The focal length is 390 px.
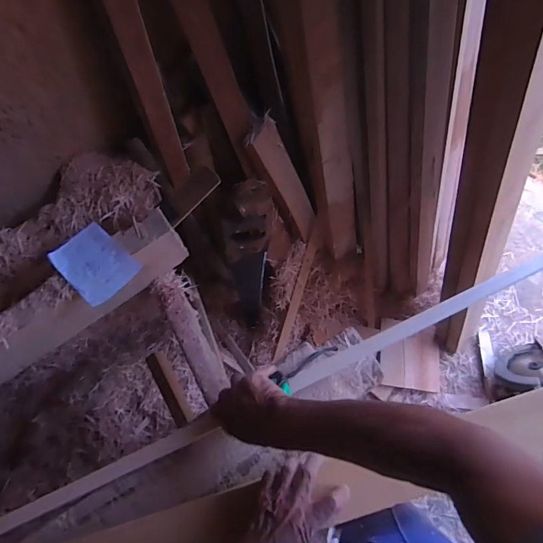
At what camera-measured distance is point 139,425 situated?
1.18 meters

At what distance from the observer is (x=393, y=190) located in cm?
90.3

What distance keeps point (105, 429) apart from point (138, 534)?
69.2 centimetres

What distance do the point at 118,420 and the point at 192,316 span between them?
0.55 metres

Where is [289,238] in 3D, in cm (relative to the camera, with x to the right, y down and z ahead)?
(5.4, -9.7, 114.1)

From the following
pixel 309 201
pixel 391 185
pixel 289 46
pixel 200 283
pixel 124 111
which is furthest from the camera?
pixel 200 283

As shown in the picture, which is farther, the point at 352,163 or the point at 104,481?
the point at 352,163

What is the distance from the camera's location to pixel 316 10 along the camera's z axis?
1.940 ft

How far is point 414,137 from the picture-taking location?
751mm

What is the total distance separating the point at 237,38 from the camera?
2.683 feet

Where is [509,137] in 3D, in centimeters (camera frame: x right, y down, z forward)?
(37.8, -21.4, 60.4)

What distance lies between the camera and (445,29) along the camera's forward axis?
59.7cm

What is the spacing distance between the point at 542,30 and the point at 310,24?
12.60 inches

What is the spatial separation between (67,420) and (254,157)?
35.33 inches

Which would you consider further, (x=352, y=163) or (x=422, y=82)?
(x=352, y=163)

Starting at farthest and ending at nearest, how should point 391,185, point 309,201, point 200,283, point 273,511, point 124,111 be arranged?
point 200,283 > point 309,201 > point 391,185 > point 124,111 > point 273,511

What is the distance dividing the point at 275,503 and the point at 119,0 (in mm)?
751

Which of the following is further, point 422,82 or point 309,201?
point 309,201

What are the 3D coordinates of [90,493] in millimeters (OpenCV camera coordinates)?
(-273, 335, 610)

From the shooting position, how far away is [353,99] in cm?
74.5

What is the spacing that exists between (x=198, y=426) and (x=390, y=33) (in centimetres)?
69.6

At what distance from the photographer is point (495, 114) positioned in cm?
59.8

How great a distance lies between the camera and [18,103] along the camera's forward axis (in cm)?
70.3
